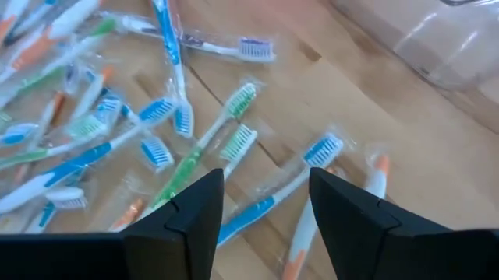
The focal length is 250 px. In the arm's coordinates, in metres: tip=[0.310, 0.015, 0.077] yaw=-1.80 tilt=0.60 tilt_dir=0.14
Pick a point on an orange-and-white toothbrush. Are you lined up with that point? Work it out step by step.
Orange-and-white toothbrush: at (45, 36)
Spot straight below the gripper: (288, 185)
Error right in the picture ≈ -0.234 m
Error up in the picture ≈ 0.146 m
Picture right, in the arm's axes = (cos(yaw), sin(yaw)) = (cos(-1.80), sin(-1.80)) = (-0.227, -0.974)
Picture up, in the arm's axes = (-sin(yaw), cos(yaw)) = (0.974, -0.227)
Move = error right * picture right + error up * picture up = -0.234 * (-0.227, -0.974) + 0.146 * (0.974, -0.227) = (0.195, 0.195) m
Target = tip + move = (0.310, 0.015) + (0.195, 0.195) = (0.505, 0.210) m
Length of the move = sqrt(0.195^2 + 0.195^2) = 0.276 m
Lined up (within 0.02 m)? 0.276 >= 0.02, so no
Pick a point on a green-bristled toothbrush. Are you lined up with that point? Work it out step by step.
Green-bristled toothbrush: at (242, 98)
Spot straight below the gripper: (288, 185)
Error right in the picture ≈ -0.035 m
Error up in the picture ≈ 0.069 m
Picture right, in the arm's axes = (cos(yaw), sin(yaw)) = (cos(-1.80), sin(-1.80)) = (-0.227, -0.974)
Picture up, in the arm's axes = (-sin(yaw), cos(yaw)) = (0.974, -0.227)
Move = error right * picture right + error up * picture up = -0.035 * (-0.227, -0.974) + 0.069 * (0.974, -0.227) = (0.075, 0.018) m
Target = tip + move = (0.310, 0.015) + (0.075, 0.018) = (0.385, 0.033) m
Length of the move = sqrt(0.075^2 + 0.018^2) = 0.077 m
Lined up (within 0.02 m)? 0.077 >= 0.02, so no
